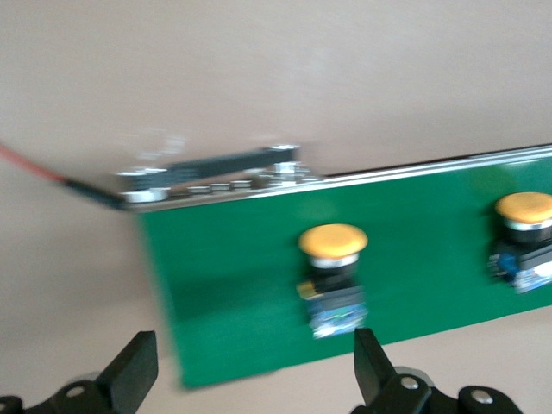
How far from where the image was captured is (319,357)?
277 mm

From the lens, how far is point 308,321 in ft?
0.873

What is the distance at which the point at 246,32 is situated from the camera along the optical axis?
0.261m

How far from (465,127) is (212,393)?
37.9cm

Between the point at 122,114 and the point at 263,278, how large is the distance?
0.168 meters

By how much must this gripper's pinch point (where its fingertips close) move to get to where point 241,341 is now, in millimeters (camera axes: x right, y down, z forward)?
(-18, 40, 96)

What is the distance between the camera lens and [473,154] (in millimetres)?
334

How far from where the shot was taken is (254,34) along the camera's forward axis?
0.262 meters

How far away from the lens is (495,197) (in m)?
0.268

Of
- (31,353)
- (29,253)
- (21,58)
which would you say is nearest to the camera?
(21,58)

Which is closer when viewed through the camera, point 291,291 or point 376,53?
point 291,291

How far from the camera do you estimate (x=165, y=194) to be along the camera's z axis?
0.224 meters

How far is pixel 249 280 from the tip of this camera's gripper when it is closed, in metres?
0.085

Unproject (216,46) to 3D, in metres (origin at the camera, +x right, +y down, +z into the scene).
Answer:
(-0.048, -0.129, 0.260)

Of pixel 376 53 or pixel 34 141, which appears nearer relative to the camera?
pixel 34 141

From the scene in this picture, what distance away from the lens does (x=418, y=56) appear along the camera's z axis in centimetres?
29.3

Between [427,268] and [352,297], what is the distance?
7.3 centimetres

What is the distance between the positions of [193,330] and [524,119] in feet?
1.215

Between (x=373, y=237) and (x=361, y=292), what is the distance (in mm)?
47

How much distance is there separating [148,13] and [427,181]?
0.242 metres

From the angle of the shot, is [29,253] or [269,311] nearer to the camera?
[269,311]

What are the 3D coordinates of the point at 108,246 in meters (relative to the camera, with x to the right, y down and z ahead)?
(-0.148, 0.031, 0.289)

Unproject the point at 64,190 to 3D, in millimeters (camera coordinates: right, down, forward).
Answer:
(-174, -17, 269)

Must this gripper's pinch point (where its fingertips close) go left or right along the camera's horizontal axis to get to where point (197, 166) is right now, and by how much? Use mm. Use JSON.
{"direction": "left", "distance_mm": 46}

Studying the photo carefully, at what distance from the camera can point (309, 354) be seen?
275mm

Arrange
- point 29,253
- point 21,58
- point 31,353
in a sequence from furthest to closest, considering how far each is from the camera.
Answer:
point 31,353, point 29,253, point 21,58

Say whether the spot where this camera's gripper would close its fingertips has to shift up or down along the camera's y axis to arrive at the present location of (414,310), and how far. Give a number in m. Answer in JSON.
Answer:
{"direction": "down", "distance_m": 0.022}
